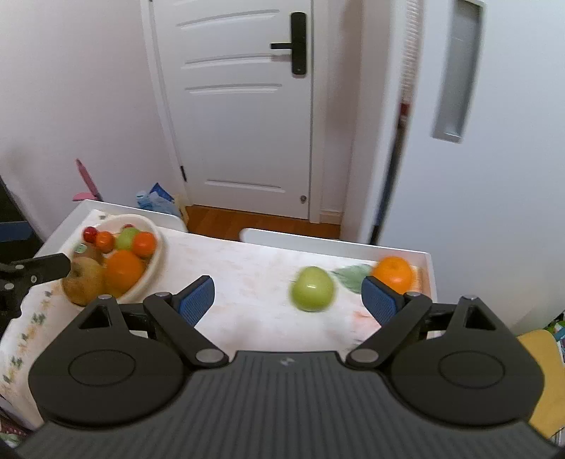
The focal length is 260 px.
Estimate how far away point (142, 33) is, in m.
0.91
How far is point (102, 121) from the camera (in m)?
0.86
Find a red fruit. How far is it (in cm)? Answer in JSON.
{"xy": [89, 233], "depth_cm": 35.7}
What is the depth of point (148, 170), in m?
1.25
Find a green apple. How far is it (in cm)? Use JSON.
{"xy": [313, 290], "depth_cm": 28.9}
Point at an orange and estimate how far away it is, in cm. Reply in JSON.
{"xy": [393, 271], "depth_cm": 30.2}
